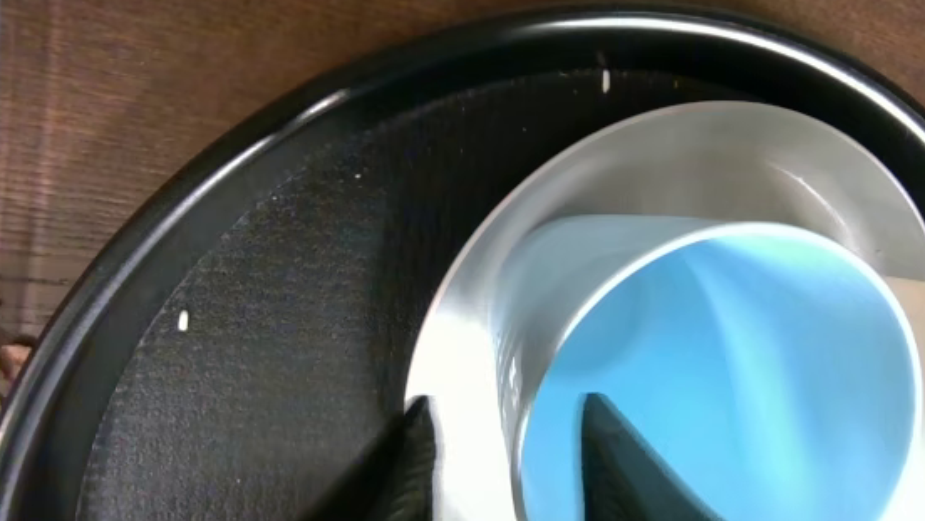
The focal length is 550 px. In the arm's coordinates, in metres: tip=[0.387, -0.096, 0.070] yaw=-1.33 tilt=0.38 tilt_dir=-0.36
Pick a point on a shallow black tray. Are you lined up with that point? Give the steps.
Shallow black tray: pixel (173, 429)
Where the gripper would land: (459, 314)
Offset right in the image ≈ -0.082 m
Offset up in the image ≈ -0.033 m
Image right, in the arm's axes = (cos(yaw), sin(yaw)) = (cos(-1.33), sin(-1.33)) = (0.238, -0.971)
Image up, in the arm's axes = (-sin(yaw), cos(yaw)) = (0.971, 0.238)
Move = offset right × image right + offset up × image up = -0.082 × (0.238, -0.971) + (-0.033) × (0.971, 0.238) = (-0.052, 0.072) m
Target = tip + move = (0.387, -0.096) + (-0.052, 0.072) = (0.335, -0.024) m
Length of the move = √((-0.052)² + 0.072²) = 0.089 m
Lined up (within 0.02 m)? 0.089 ≥ 0.02, so no
